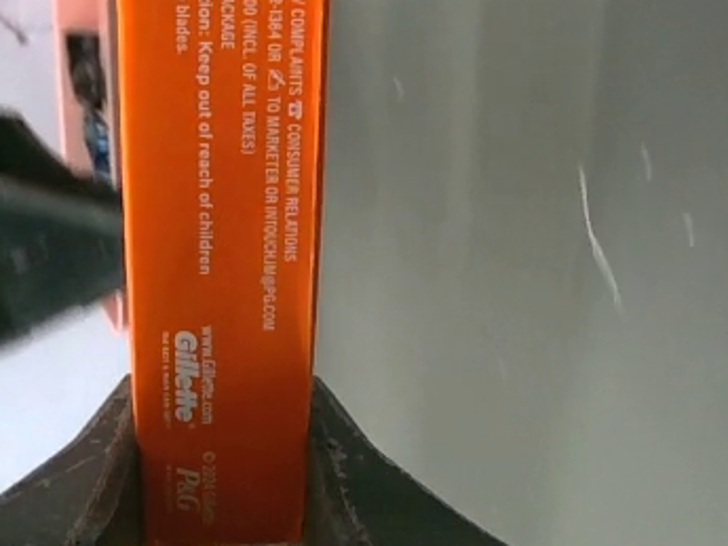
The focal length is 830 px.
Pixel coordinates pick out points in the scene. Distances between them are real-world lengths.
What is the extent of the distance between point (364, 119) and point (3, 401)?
0.517 meters

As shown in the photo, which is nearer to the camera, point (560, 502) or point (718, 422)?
point (718, 422)

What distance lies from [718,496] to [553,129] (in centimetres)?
10.9

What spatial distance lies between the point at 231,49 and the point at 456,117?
0.212 m

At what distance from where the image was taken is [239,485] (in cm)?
11.0

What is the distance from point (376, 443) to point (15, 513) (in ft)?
0.999

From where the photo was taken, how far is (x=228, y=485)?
110mm

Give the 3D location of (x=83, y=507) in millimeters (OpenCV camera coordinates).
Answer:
(-30, 25, 84)

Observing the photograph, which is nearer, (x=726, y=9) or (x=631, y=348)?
(x=726, y=9)

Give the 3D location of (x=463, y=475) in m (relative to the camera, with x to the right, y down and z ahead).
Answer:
(0.036, 0.076, 0.315)

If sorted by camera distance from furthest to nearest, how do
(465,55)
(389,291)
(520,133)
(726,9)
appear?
1. (389,291)
2. (465,55)
3. (520,133)
4. (726,9)

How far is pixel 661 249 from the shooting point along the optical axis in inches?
8.70

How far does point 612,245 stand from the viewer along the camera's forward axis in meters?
0.236

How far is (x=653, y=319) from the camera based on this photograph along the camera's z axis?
0.226 meters

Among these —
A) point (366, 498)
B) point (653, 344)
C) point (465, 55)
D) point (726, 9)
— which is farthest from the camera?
point (465, 55)

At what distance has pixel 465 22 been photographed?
28.5cm

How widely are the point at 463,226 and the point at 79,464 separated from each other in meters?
0.218

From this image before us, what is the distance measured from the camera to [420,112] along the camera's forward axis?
12.48 inches

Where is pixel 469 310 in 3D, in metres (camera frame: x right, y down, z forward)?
(0.037, 0.014, 0.301)

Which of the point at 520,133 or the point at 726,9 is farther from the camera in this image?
the point at 520,133

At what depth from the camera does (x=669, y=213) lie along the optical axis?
21.8 centimetres

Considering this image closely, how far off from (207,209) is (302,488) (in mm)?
41

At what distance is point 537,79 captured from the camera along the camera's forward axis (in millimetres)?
257
